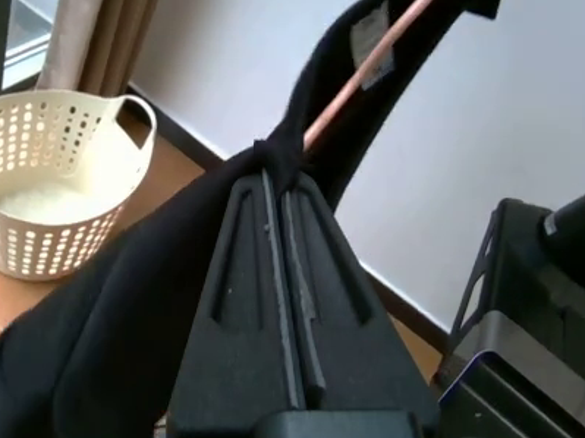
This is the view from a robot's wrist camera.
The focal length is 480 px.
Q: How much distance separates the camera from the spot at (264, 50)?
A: 131 centimeters
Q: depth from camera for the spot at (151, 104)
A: 153 centimeters
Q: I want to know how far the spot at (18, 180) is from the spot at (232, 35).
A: 71 centimeters
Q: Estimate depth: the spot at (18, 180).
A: 118 centimeters
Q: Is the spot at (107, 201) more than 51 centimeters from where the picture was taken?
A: yes
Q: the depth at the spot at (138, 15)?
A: 119 centimeters
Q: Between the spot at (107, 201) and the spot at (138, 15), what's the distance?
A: 50 centimeters
